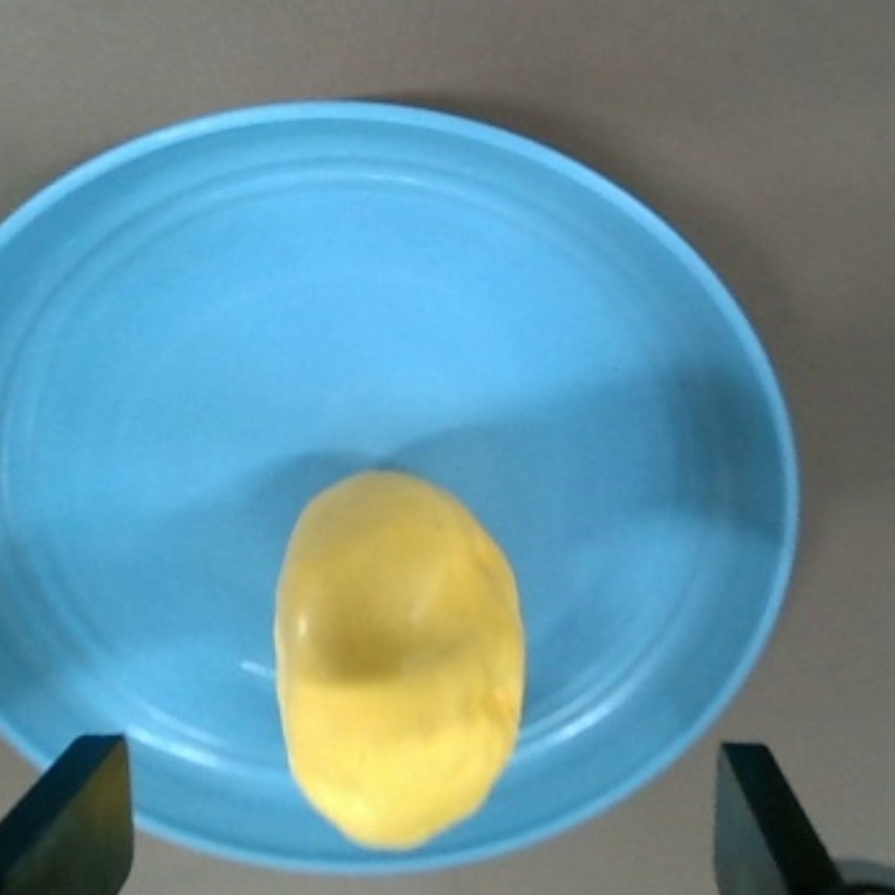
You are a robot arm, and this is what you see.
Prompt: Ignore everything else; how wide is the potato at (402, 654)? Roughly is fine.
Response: 0.05 m, roughly.

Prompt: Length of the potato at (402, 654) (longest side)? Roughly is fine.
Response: Estimated 0.08 m.

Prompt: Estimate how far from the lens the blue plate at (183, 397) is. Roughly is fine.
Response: About 0.22 m from the camera.

